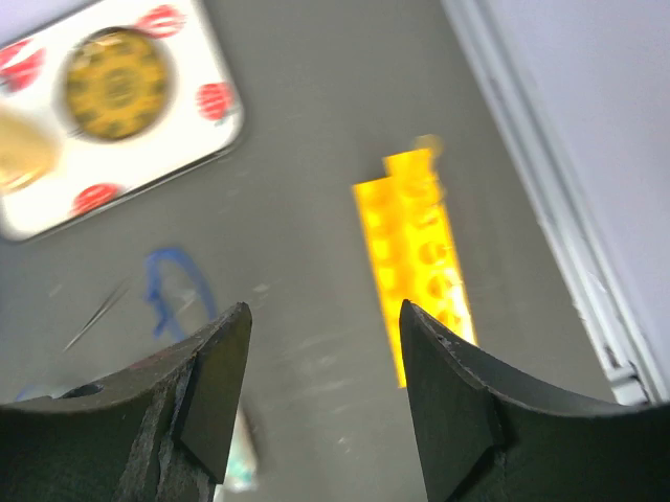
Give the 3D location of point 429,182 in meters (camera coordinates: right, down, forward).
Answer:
(0.089, -0.067, 0.383)

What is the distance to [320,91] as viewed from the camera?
50.0cm

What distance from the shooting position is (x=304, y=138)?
49.8 cm

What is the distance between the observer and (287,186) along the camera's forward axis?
19.52 inches

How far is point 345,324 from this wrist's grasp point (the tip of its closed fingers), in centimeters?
33.1

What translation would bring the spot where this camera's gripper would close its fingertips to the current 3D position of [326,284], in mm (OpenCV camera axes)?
(-7, 15, 331)

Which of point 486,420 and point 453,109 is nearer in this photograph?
point 486,420

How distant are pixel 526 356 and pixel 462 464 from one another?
1.363ft

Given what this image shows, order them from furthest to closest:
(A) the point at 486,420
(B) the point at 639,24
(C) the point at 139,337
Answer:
1. (C) the point at 139,337
2. (B) the point at 639,24
3. (A) the point at 486,420

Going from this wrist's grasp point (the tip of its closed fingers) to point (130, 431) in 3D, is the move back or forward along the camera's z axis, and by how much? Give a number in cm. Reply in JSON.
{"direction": "back", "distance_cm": 9.0}

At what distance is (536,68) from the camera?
464 mm

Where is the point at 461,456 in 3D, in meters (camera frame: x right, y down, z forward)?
(0.025, 0.040, 0.081)

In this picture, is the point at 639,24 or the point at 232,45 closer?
the point at 639,24

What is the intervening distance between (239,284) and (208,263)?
0.047m

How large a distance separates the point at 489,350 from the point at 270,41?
0.457 m

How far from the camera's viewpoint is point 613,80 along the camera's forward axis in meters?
0.397

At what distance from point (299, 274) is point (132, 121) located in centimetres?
29.3

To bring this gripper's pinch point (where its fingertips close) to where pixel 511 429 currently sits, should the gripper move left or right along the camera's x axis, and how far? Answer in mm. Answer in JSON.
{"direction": "right", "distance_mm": 29}

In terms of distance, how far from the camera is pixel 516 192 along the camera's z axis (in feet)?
1.510

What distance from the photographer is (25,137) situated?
0.480 m

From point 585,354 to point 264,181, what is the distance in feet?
1.350

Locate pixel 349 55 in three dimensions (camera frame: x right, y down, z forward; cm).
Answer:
(1.7, -24.3, 49.9)

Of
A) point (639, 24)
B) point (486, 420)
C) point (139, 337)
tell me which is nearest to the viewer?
point (486, 420)

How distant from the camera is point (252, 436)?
0.477m

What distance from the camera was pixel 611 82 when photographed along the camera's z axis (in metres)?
0.398

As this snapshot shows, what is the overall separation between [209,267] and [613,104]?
46.9cm

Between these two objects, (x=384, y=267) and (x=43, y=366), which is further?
(x=43, y=366)
